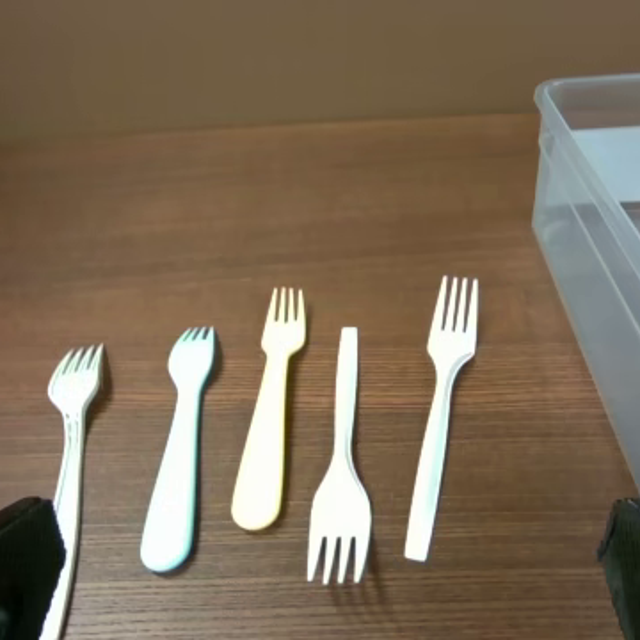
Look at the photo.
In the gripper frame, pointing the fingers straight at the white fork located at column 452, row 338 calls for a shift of 68mm to the right and 85mm down.
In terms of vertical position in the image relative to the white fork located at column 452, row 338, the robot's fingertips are further down.
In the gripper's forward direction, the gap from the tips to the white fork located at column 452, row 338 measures 228mm.
